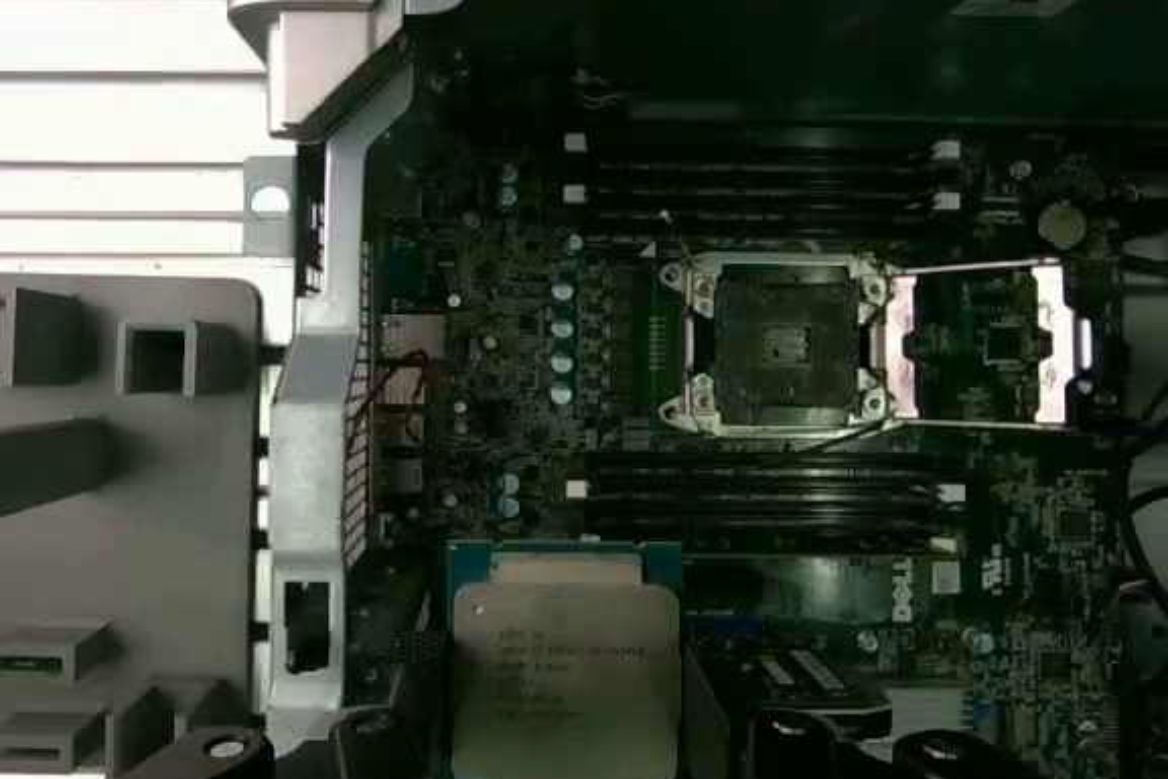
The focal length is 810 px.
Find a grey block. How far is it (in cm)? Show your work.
Location: (47, 743)
Edge pixels: (43, 712), (45, 771)
Size in the image = √((45 - 43)² + (771 - 712)²) = 59 px
Real size ≈ 2.2 cm
Distance = focal length · real size / size in the image = 810 · 2.2 / 59 = 30.2 cm
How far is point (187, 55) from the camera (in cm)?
35.0
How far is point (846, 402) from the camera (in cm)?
32.6
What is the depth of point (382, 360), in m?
0.298
